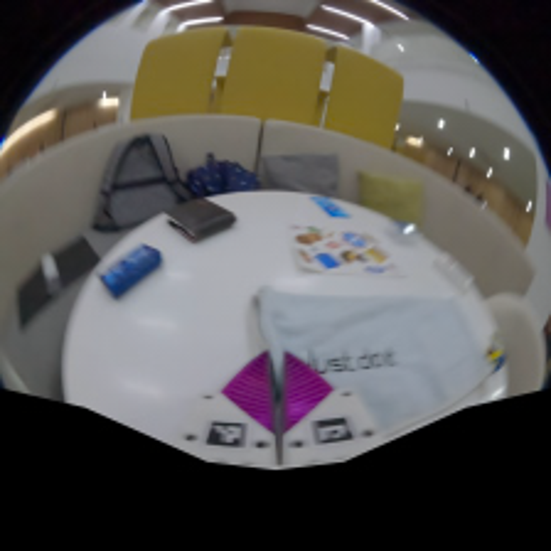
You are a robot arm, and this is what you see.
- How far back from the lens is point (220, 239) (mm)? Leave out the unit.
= 357
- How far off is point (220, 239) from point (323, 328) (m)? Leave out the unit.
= 0.229
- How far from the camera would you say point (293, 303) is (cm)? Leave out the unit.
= 25.0
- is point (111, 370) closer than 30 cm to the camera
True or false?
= True
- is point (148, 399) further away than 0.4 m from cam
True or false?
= False
